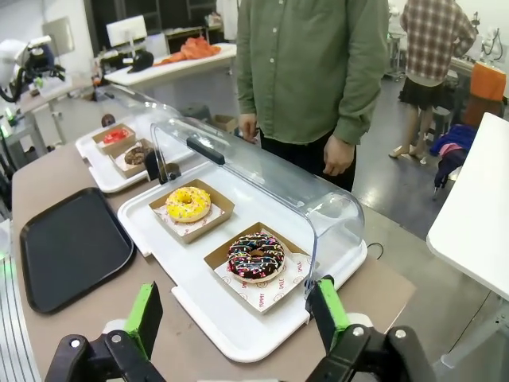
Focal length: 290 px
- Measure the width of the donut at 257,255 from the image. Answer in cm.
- 9.0 centimetres
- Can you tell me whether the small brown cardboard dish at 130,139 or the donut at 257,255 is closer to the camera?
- the donut
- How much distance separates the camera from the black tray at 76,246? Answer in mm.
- 545 millimetres
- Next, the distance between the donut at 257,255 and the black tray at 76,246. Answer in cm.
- 40.5 centimetres
